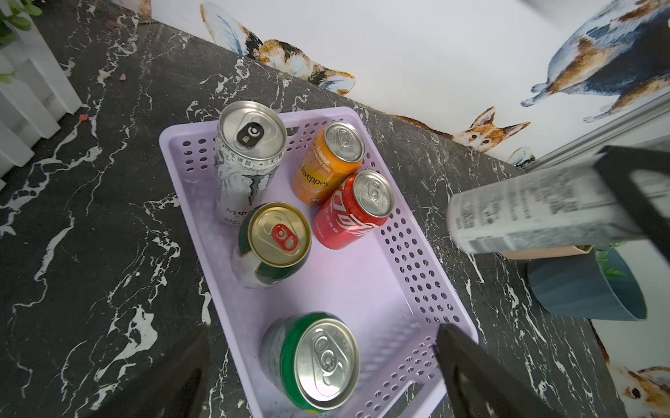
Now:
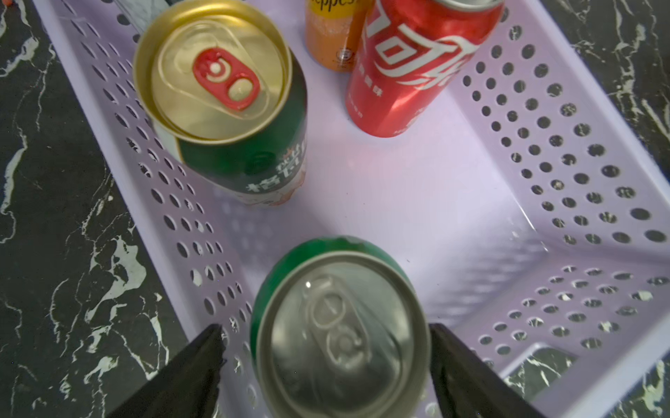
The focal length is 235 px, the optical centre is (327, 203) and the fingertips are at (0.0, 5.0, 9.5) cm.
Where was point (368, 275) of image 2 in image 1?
[337, 331]
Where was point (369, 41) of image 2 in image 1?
[334, 210]
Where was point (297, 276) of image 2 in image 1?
[310, 328]
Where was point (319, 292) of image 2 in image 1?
[318, 336]
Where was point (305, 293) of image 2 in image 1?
[312, 336]
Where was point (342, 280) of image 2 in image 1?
[327, 332]
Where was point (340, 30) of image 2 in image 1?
[316, 191]
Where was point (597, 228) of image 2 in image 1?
[437, 314]
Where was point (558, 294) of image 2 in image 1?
[422, 353]
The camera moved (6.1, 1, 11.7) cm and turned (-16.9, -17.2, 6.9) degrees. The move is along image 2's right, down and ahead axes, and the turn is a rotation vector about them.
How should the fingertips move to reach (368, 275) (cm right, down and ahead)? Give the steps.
Same point in image 1: (337, 331)
Lens distortion: small
Without the rotation = (337, 331) rotated by (16.9, 17.2, -6.9) degrees = (417, 250)
Disparity in x = 417 - 368 = 49 px
Pixels from centre = 417 - 327 = 90 px
Depth = (focal length * move right - pixels from centre * move ahead) / disparity = (235 * 6.1 - 90 * 11.7) / 49 = (1433.5 - 1053) / 49 = 380.5 / 49 = 7.8 cm
Right of the camera ~ 1.4 cm
Down from the camera ~ 2.2 cm
From the fingertips = (right, down, depth) - fingertips = (1.4, 2.2, 7.8) - (0.0, 5.0, 9.5) = (1.4, -2.8, -1.7) cm
Is that point where the fingertips would close? no
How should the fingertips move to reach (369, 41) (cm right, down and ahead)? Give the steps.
Same point in image 1: (334, 210)
Lens distortion: small, but non-square pixels can throw off triangulation
Estimated depth ~ 13.6 cm
Right of the camera ~ 2.4 cm
Down from the camera ~ -8.9 cm
From the fingertips = (right, down, depth) - fingertips = (2.4, -8.9, 13.6) - (0.0, 5.0, 9.5) = (2.4, -13.9, 4.1) cm
Is that point where the fingertips would close? no
